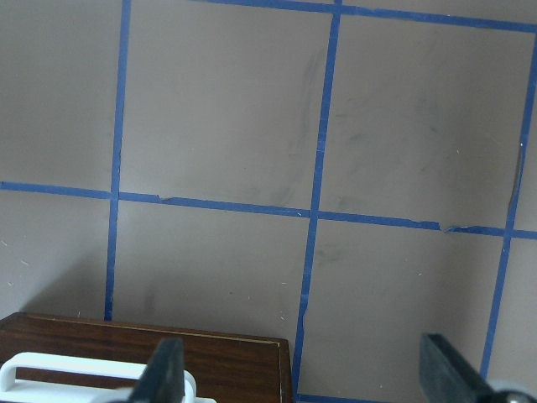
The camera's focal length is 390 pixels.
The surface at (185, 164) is 0.000 m above the table.
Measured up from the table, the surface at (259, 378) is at 0.096 m.
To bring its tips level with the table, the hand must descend 0.320 m.
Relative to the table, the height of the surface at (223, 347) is 0.039 m.
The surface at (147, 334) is 0.028 m above the table.
